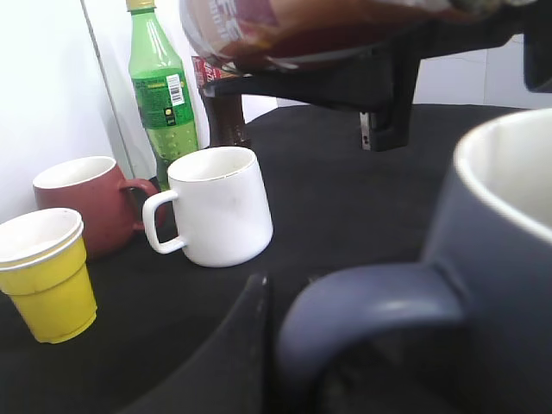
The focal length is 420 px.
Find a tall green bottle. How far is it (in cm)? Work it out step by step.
Pixel: (159, 90)
Edge pixels: (135, 97), (186, 85)
Size in pixels = √((186 − 135)² + (97 − 85)²) = 52 px
True size ≈ 5.9 cm
Distance = focal length × true size / size in pixels = 420 × 5.9 / 52 = 47.7 cm
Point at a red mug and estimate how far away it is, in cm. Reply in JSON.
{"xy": [90, 202], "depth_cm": 40.0}
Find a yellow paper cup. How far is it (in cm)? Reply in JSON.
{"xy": [47, 276], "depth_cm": 29.5}
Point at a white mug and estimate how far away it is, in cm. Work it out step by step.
Pixel: (216, 208)
Edge pixels: (144, 222), (267, 198)
Size in pixels = √((267 − 144)² + (222 − 198)²) = 125 px
True size ≈ 11.1 cm
Distance = focal length × true size / size in pixels = 420 × 11.1 / 125 = 37.3 cm
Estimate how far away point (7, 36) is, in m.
0.432
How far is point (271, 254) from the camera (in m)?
0.387
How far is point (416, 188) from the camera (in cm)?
46.8
